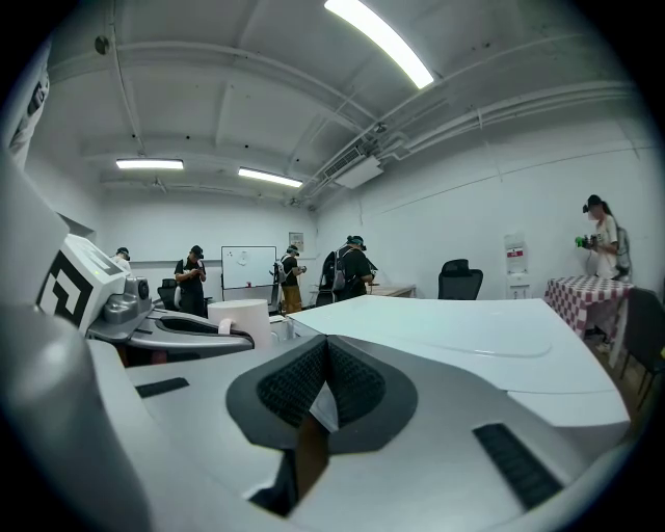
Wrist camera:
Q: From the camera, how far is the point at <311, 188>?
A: It's 3.83 m away.
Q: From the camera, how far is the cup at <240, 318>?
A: I'd estimate 0.15 m.
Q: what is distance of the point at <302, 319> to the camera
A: It's 0.29 m away.
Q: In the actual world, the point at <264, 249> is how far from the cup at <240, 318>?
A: My estimate is 3.54 m.
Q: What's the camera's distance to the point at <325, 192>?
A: It's about 4.12 m away.
